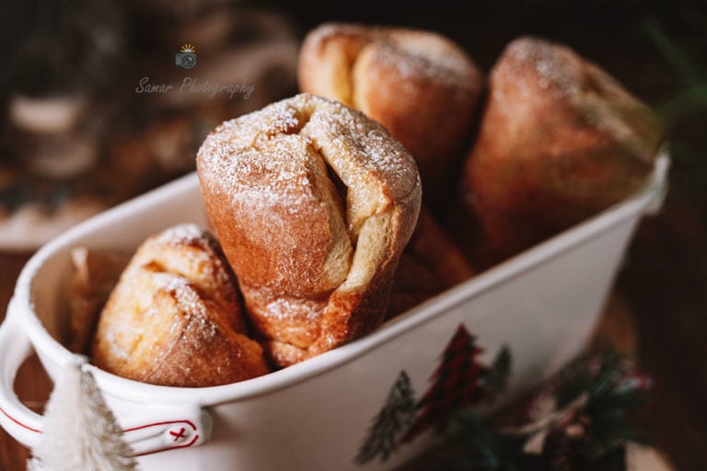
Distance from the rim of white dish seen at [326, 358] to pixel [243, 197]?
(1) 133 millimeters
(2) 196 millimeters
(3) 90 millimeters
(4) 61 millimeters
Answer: (4)
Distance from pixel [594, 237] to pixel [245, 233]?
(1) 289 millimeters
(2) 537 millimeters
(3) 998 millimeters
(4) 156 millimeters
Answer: (4)
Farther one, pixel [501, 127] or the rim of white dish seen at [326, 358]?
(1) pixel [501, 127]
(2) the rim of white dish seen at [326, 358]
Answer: (1)
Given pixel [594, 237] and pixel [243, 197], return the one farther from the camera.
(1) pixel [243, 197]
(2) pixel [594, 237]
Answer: (2)
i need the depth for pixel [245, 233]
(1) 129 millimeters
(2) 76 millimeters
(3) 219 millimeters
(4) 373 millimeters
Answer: (4)
